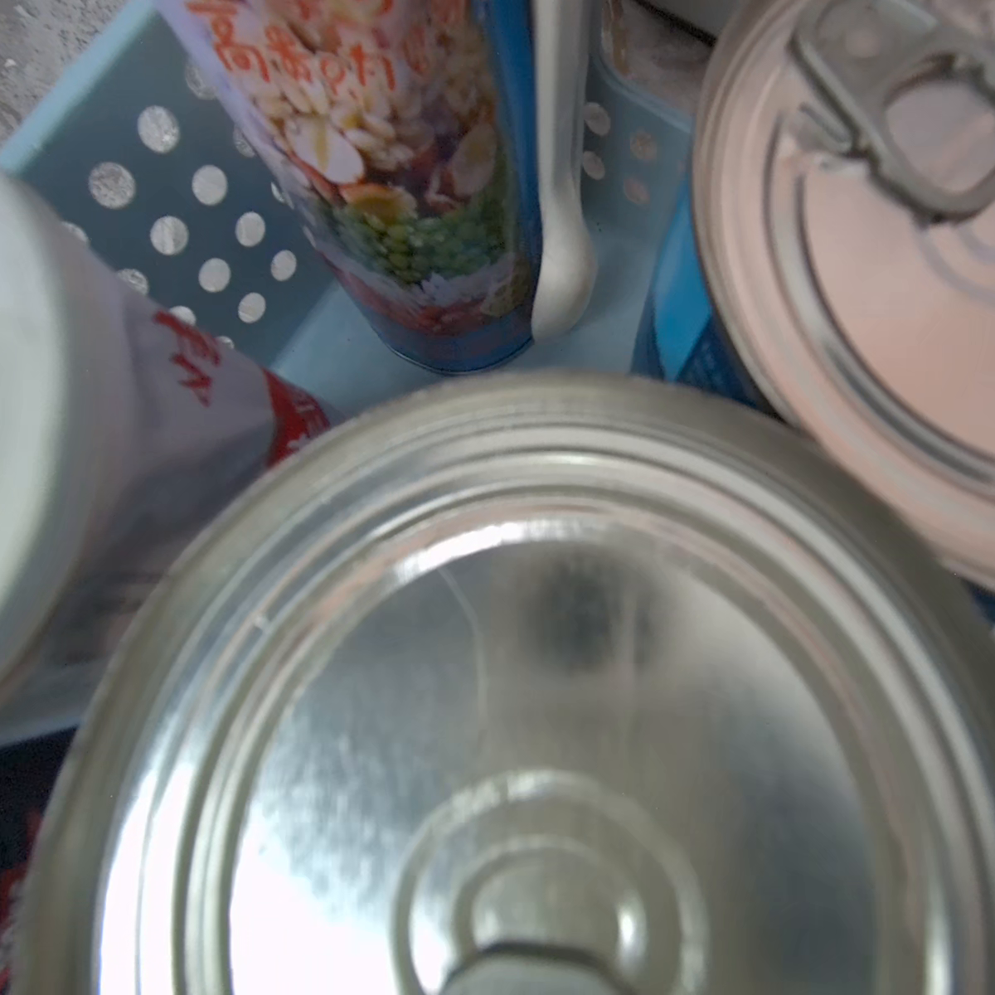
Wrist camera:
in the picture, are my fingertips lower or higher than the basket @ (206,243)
The fingertips are lower in the picture.

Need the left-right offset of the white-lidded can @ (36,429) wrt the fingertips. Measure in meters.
0.05 meters to the left, approximately.

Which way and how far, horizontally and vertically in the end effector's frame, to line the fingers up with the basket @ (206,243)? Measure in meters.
You'd move 0.09 meters to the left and 0.08 meters up.

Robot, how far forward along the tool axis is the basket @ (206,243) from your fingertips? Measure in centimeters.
8 centimeters.

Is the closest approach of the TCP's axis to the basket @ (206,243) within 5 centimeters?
no

